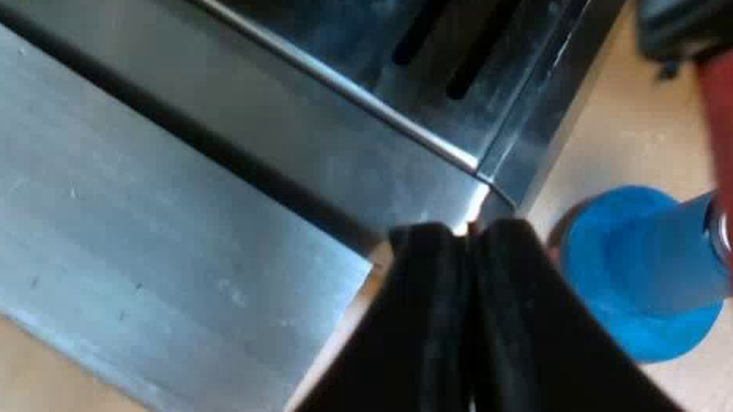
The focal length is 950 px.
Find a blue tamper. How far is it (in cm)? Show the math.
Location: (648, 270)
Opposite edges: (640, 187), (650, 362)
Apparent size = sqrt((650 - 640)**2 + (362 - 187)**2) = 175 px
Actual size ~ 5.0 cm
Depth = focal length * actual size / apparent size = 950 * 5.0 / 175 = 27.1 cm
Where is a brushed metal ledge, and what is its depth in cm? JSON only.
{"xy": [103, 213], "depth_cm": 20.9}
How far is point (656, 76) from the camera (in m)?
0.30
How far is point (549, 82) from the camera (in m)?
0.24
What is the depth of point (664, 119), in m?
0.31
